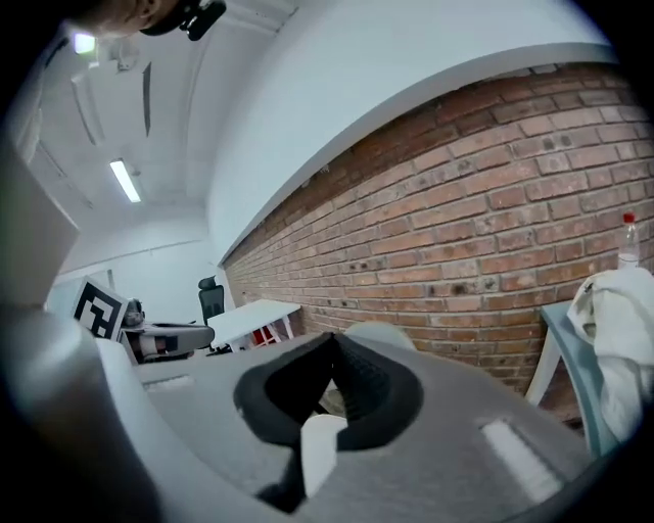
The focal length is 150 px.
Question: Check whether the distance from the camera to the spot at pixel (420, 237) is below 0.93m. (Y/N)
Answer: Y

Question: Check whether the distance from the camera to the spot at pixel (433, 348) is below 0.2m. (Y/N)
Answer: N

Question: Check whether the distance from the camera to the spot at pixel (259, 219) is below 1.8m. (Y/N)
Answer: Y

